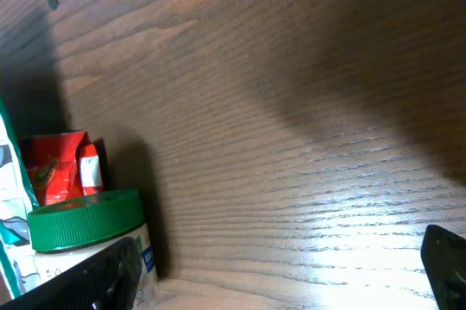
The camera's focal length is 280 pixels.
- Find the depth of the jar.
a. 1.8 inches
b. 6.6 inches
c. 3.4 inches
- b
- lateral delta fingertips to the jar
a. right: 4.6 inches
b. left: 4.6 inches
- b
